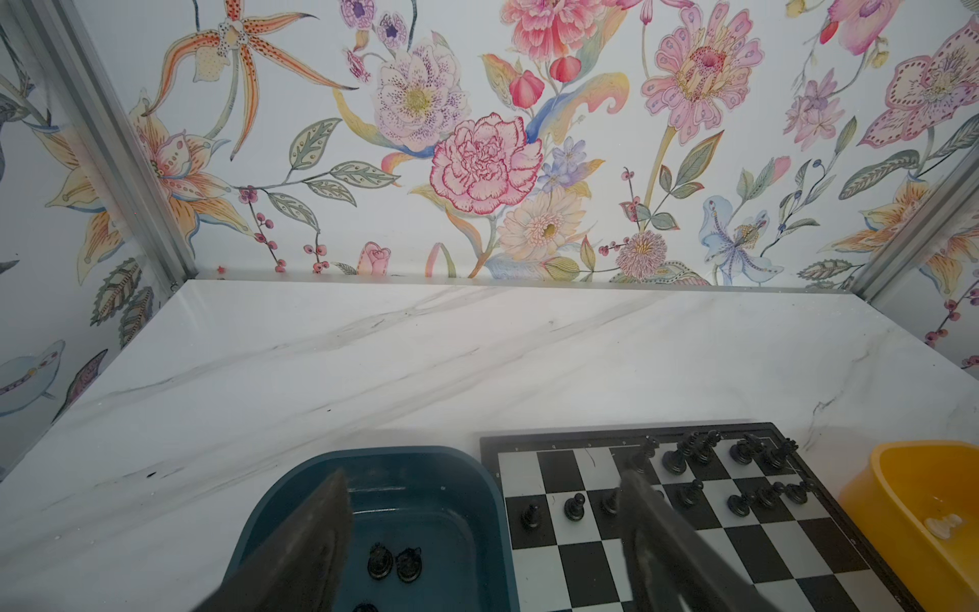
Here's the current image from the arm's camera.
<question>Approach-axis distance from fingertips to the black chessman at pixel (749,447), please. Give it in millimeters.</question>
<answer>165 mm</answer>
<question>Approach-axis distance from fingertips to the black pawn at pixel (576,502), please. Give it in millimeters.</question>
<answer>112 mm</answer>
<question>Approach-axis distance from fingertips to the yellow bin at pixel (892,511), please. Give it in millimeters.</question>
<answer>105 mm</answer>
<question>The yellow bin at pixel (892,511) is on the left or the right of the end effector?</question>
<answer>right</answer>
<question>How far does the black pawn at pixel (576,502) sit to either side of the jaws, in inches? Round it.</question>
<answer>right by 3 in</answer>
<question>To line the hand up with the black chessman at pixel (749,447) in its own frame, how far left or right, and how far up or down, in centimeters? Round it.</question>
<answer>right by 25 cm, down by 18 cm</answer>
